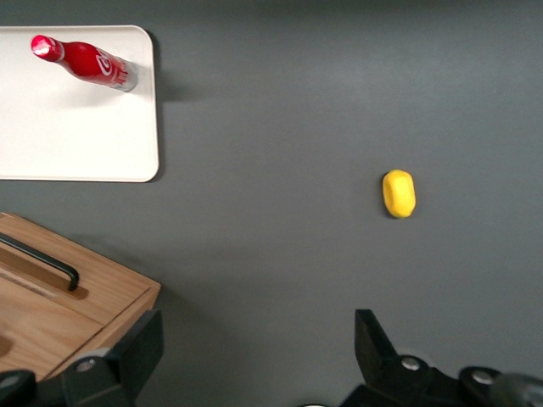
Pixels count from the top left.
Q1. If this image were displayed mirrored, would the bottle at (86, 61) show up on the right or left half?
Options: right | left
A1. right

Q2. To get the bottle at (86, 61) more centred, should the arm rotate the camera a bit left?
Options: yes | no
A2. yes

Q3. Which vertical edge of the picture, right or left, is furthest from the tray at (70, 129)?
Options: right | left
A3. right

